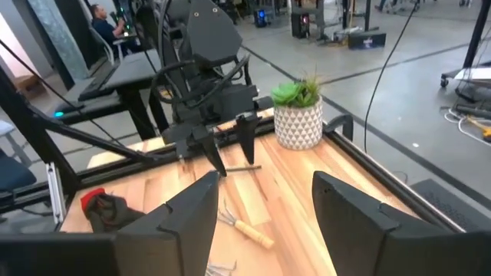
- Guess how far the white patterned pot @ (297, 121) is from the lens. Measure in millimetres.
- 636mm.
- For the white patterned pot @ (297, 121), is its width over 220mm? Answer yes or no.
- No.
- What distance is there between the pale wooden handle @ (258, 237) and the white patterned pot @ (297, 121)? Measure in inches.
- 12.1in.
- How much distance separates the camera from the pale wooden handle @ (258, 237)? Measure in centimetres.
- 46.0cm.
